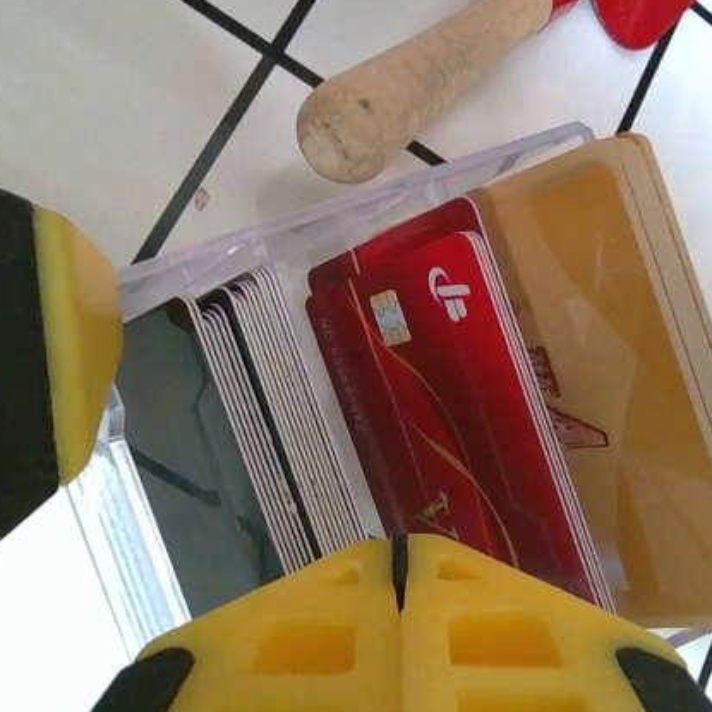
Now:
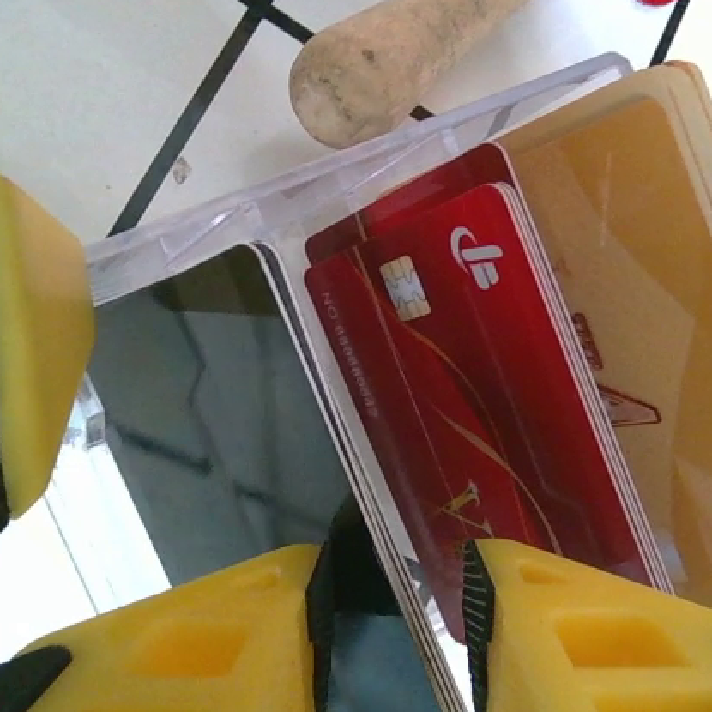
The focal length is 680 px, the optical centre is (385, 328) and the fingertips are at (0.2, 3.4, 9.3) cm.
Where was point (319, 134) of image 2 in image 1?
[322, 170]
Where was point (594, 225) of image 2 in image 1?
[555, 271]
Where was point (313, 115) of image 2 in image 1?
[316, 154]
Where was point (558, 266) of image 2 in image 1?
[522, 305]
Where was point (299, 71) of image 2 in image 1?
[304, 116]
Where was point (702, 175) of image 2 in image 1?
[648, 236]
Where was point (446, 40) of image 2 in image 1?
[435, 88]
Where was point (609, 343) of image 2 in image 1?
[566, 375]
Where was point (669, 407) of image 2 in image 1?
[616, 433]
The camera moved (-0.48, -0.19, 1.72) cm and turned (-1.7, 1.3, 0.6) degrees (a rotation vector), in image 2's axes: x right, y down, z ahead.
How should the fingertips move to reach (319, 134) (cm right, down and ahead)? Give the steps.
Match in image 1: (322, 170)
Lens distortion: small
With the camera's turn undone = (322, 170) rotated by (1.7, -1.3, -0.6) degrees = (304, 149)
Parallax in x = 304 − 319 = -15 px
Pixels from centre = 304 − 385 = -81 px
Depth = (focal length × move right − pixels from centre × move ahead) / parallax = (680 × (-0.48) − (-81) × 1.72) / (-15) = (-326.4 − (-139.32)) / (-15) = -187.08 / (-15) = 12.5 cm
Right of the camera = (x − centre x) × depth / focal length = (319 − 385) × 12.5 / 680 = -1.2 cm
Down from the camera = (y − centre y) × depth / focal length = (134 − 328) × 12.5 / 680 = -3.6 cm
From the fingertips = (right, down, depth) − fingertips = (-1.2, -3.6, 12.5) − (0.2, 3.4, 9.3) = (-1.4, -7.0, 3.2) cm
Is that point where the fingertips would close? no
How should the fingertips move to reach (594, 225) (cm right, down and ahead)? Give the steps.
Match in image 1: (555, 271)
Lens distortion: small
With the camera's turn undone = (555, 271) rotated by (1.7, -1.3, -0.6) degrees = (538, 249)
Parallax in x = 538 − 594 = -56 px
Pixels from centre = 538 − 385 = 153 px
Depth = (focal length × move right − pixels from centre × move ahead) / parallax = (680 × (-0.48) − 153 × 1.72) / (-56) = (-326.4 − 263.16) / (-56) = -589.56 / (-56) = 10.5 cm
Right of the camera = (x − centre x) × depth / focal length = (594 − 385) × 10.5 / 680 = 3.2 cm
Down from the camera = (y − centre y) × depth / focal length = (225 − 328) × 10.5 / 680 = -1.6 cm
From the fingertips = (right, down, depth) − fingertips = (3.2, -1.6, 10.5) − (0.2, 3.4, 9.3) = (3.0, -5.0, 1.2) cm
Is that point where the fingertips would close? no
